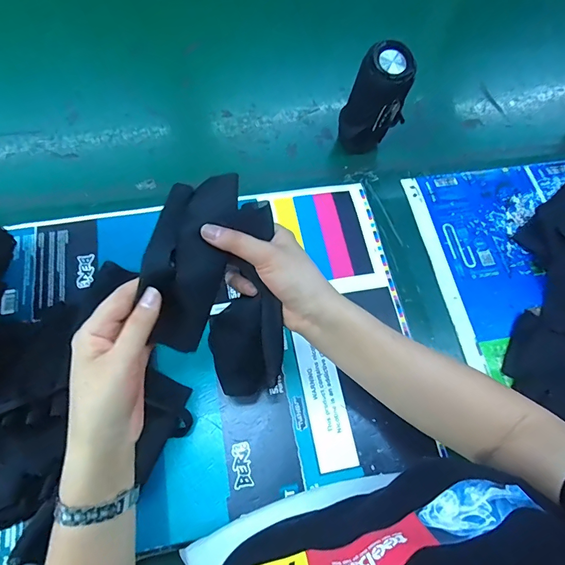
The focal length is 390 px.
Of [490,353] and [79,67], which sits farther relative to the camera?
[79,67]

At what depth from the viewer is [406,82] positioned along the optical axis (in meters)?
0.454

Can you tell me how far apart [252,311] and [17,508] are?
0.265m

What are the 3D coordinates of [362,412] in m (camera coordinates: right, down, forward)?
(0.086, 0.140, 0.424)

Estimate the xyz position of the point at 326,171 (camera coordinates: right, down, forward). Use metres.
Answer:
(0.063, -0.161, 0.569)

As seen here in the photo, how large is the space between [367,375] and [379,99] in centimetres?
32.6

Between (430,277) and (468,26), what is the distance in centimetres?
70.8

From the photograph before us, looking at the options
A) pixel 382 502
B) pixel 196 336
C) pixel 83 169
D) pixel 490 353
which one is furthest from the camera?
pixel 83 169

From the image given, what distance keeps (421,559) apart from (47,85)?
747 millimetres

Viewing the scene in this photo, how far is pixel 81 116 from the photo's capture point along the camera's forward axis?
568 millimetres

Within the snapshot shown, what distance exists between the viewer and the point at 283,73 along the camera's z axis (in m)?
0.637

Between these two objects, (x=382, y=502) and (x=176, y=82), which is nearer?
(x=382, y=502)

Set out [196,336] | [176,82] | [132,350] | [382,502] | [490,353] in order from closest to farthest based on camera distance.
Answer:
1. [132,350]
2. [196,336]
3. [382,502]
4. [490,353]
5. [176,82]

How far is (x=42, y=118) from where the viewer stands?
0.565 m

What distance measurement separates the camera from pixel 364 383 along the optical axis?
0.367 meters

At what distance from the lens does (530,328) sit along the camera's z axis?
0.474 m

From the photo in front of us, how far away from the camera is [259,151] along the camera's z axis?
56.7 cm

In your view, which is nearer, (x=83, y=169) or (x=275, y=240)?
(x=275, y=240)

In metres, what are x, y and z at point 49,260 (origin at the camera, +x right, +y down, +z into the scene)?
(-0.280, -0.026, 0.470)

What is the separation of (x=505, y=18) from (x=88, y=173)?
2.912 ft

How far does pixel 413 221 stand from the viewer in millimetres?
522

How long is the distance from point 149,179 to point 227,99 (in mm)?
178

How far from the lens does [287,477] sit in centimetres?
39.6
